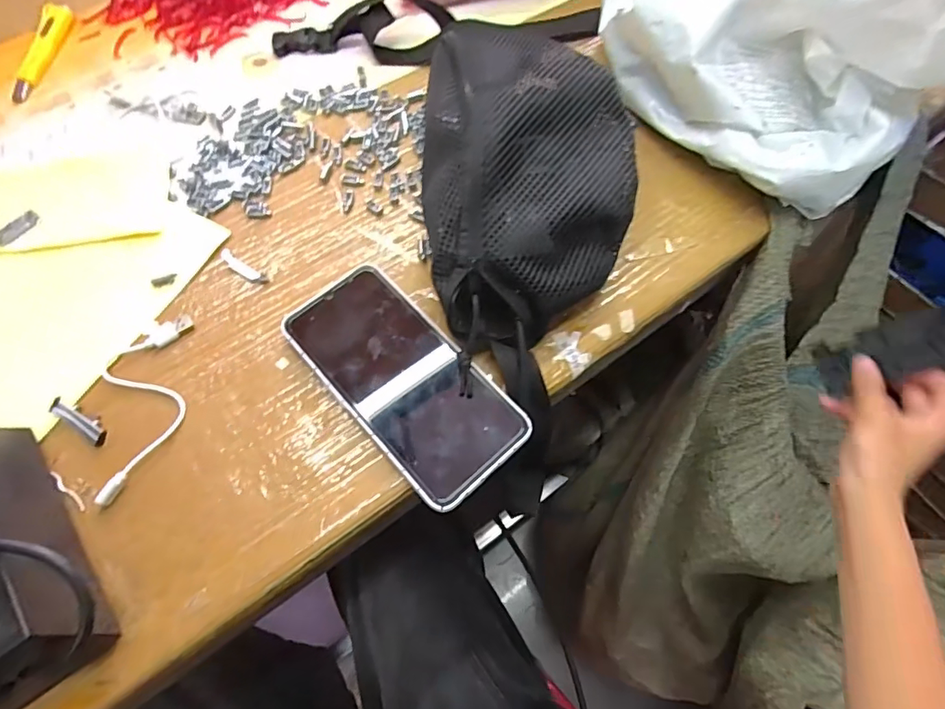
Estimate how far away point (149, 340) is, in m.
0.317
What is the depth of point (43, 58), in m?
0.477
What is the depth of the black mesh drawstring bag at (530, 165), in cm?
35.7
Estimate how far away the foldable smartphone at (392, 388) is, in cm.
32.9
